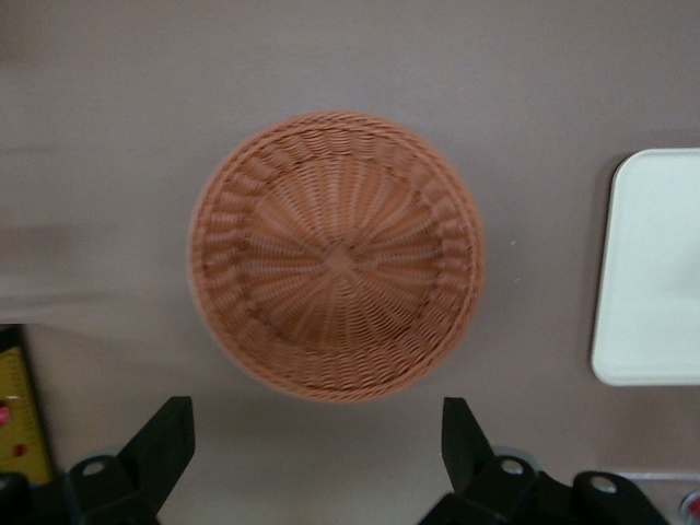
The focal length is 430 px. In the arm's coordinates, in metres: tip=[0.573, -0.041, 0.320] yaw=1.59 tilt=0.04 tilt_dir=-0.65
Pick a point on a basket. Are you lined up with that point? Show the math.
Basket: at (337, 257)
Going straight down, the gripper lands at: (347, 260)
Gap right in the image ≈ -0.011 m
Gap up in the image ≈ 0.003 m
Image right, in the arm's axes = (cos(yaw), sin(yaw)) = (cos(1.59), sin(1.59)) = (-0.019, 1.000)
Image up, in the arm's axes = (-sin(yaw), cos(yaw)) = (-1.000, -0.019)
Move = gap right * image right + gap up * image up = -0.011 * (-0.019, 1.000) + 0.003 * (-1.000, -0.019) = (-0.003, -0.011) m
Target = tip + move = (0.573, -0.041) + (-0.003, -0.011) = (0.570, -0.052) m
Distance to move = sqrt((-0.003)^2 + (-0.011)^2) = 0.011 m
Lined up (within 0.02 m)? 0.011 < 0.02, so yes
